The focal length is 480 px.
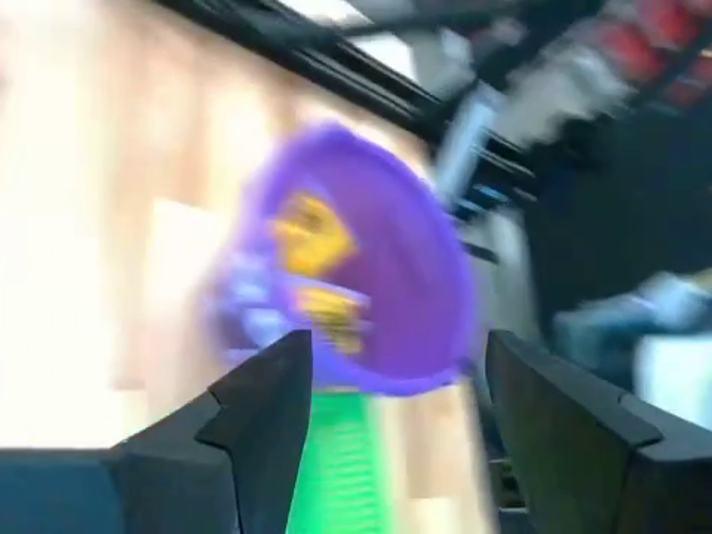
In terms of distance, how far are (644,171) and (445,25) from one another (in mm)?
425

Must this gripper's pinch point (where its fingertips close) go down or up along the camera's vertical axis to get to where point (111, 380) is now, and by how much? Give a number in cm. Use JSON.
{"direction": "down", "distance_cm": 5.0}

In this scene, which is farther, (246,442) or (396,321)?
(396,321)

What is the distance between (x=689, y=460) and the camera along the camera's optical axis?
0.050 metres

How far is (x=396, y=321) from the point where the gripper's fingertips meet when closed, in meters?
0.243

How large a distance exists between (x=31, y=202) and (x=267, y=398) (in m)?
0.312

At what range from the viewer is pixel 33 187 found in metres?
0.312

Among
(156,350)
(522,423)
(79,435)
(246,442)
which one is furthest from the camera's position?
(156,350)

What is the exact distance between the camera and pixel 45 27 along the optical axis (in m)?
0.362

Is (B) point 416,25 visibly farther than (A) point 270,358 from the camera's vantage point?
Yes

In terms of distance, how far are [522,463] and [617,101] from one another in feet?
2.577

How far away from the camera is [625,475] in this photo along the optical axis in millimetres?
59

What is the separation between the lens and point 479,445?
1.555 feet

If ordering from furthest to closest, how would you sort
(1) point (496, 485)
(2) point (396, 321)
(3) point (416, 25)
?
1. (3) point (416, 25)
2. (1) point (496, 485)
3. (2) point (396, 321)

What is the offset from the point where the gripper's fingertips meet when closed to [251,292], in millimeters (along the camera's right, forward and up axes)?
(-73, 174, 5)

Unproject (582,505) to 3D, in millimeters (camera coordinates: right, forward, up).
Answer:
(33, 69, -35)

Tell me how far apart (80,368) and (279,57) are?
0.368 metres

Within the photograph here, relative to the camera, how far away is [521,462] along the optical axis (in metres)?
0.088

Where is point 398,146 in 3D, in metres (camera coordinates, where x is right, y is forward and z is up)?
(0.053, 0.598, 0.150)

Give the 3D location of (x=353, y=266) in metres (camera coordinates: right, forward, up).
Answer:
(-0.002, 0.375, 0.001)

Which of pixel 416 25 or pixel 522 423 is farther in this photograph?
pixel 416 25

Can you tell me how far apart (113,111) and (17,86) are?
0.200 feet

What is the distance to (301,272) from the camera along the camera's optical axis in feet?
1.103

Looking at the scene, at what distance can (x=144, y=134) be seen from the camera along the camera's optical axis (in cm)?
38.0

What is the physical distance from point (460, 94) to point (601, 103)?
282 millimetres

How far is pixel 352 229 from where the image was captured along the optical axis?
0.358 m

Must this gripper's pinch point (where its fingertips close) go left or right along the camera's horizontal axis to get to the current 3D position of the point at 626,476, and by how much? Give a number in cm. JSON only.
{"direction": "right", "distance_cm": 2.2}
